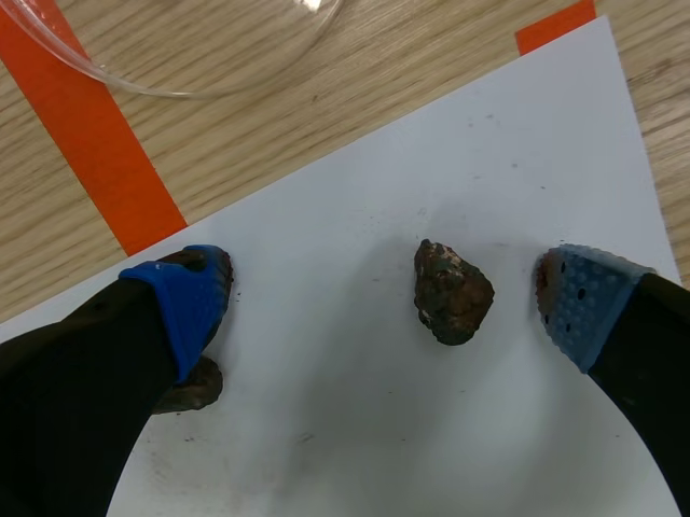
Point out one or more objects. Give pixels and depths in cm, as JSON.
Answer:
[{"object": "white paper", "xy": [356, 432], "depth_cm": 13.3}]

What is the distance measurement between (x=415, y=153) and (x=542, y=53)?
0.04 m

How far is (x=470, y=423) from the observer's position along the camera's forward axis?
0.13 m

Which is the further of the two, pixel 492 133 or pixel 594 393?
pixel 594 393

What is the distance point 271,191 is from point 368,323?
0.05 metres

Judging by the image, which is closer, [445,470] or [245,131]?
[245,131]

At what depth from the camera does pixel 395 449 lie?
13.5cm

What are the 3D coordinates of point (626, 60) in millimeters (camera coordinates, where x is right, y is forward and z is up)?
(68, 103, 50)

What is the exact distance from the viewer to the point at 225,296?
0.12 m

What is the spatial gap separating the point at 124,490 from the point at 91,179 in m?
0.10

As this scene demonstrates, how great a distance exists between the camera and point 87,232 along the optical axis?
4.59 inches

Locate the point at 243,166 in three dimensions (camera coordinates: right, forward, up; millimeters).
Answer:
(-28, 111, 26)

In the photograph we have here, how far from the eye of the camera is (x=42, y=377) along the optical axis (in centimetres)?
6.1

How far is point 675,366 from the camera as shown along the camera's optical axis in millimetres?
70

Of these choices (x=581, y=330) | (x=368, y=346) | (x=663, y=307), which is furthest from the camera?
(x=368, y=346)

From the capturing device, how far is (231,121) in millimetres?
108

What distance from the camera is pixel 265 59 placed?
0.340 ft

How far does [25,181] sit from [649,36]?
163mm
